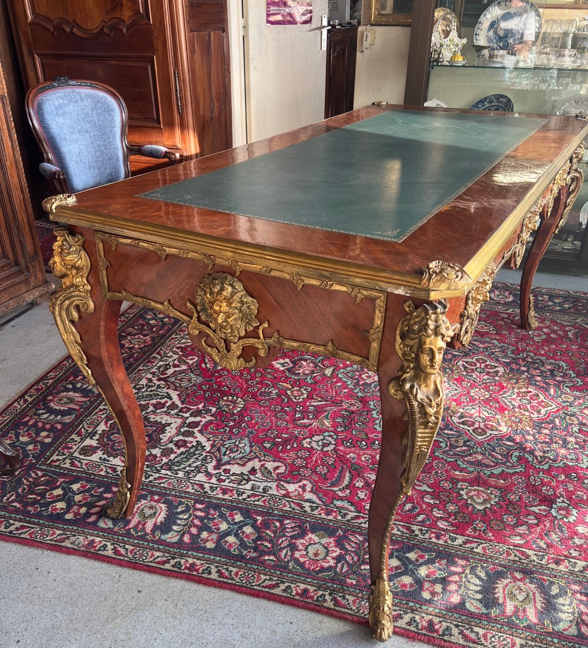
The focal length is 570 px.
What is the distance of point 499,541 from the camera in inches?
62.0

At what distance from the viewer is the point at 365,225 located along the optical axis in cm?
118

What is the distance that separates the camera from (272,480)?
1781mm

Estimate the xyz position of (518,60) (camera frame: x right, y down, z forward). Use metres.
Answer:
(1.21, -1.43, 3.10)

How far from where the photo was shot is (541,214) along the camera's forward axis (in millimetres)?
2139

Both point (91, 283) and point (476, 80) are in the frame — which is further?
point (476, 80)

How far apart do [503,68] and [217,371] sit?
230 centimetres

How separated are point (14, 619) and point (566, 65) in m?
3.43

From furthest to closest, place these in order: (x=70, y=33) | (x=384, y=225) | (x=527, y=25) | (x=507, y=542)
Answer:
(x=70, y=33), (x=527, y=25), (x=507, y=542), (x=384, y=225)

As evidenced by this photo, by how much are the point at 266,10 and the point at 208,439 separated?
12.1 ft

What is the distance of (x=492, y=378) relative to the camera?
91.0 inches

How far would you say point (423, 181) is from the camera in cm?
150

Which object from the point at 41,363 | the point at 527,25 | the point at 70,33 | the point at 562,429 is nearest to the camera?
the point at 562,429

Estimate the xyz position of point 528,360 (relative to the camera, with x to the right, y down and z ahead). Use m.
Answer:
(1.00, 0.16, 2.44)

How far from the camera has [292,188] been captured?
1.45 meters

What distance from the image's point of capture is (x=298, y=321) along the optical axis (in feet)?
3.75

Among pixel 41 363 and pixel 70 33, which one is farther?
pixel 70 33

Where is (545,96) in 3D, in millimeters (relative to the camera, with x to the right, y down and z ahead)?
(1406, -1271, 3197)

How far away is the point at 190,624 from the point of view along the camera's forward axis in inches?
53.3

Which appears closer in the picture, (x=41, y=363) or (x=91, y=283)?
(x=91, y=283)

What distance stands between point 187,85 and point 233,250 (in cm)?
278

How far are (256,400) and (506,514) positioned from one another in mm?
944

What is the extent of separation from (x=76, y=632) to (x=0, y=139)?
2228 millimetres
